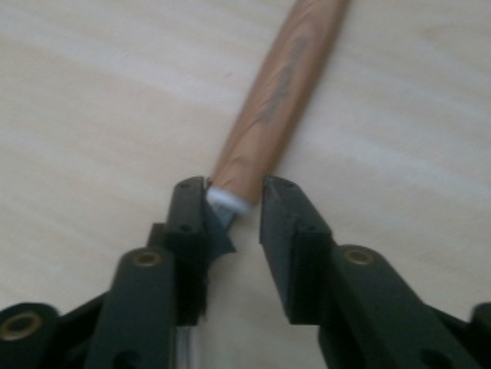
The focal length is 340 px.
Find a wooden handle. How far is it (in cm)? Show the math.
Pixel: (275, 102)
Opposite edges: (257, 79), (305, 102)
Size in pixels = sqrt((305 - 257)**2 + (102 - 79)**2) = 53 px
Physical size ~ 2.3 cm
Depth = focal length * physical size / size in pixels = 340 * 2.3 / 53 = 14.8 cm
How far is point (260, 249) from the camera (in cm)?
14.9
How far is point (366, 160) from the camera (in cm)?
14.4
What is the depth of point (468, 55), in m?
0.139
